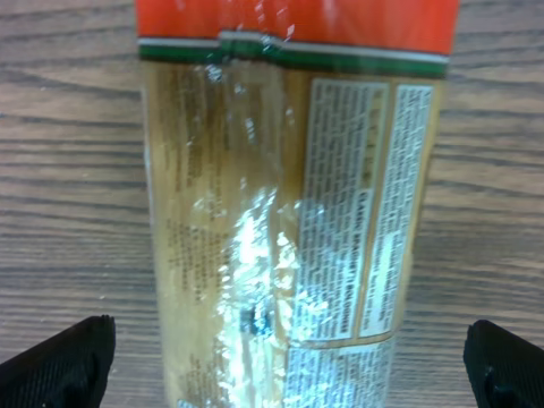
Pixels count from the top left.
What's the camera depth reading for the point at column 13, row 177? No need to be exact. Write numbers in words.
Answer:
one hundred thirty-five millimetres
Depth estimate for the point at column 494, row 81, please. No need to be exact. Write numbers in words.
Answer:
one hundred twelve millimetres
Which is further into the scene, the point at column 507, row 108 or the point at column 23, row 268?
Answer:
the point at column 23, row 268
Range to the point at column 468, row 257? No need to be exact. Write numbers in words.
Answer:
one hundred thirty-three millimetres
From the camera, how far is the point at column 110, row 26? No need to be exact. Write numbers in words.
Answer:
one hundred sixteen millimetres
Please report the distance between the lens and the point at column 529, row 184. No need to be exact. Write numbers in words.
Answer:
one hundred twenty-two millimetres
